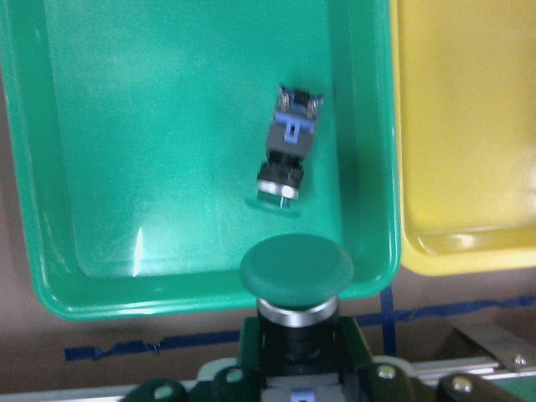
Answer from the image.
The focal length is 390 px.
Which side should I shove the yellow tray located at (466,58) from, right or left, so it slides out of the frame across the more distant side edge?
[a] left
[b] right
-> b
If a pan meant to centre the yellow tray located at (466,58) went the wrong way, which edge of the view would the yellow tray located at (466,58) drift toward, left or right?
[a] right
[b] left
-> a
